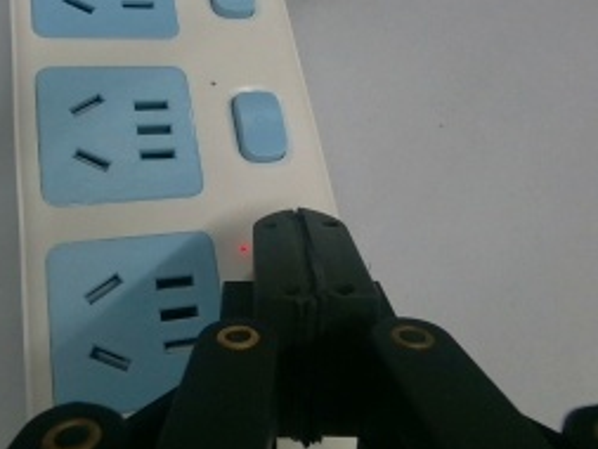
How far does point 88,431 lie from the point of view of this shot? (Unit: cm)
5.6 centimeters
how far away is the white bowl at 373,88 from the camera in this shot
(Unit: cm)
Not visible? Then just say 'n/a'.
n/a
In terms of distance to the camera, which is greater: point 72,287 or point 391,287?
Point 391,287
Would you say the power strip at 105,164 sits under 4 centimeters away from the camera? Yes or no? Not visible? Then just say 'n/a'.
No
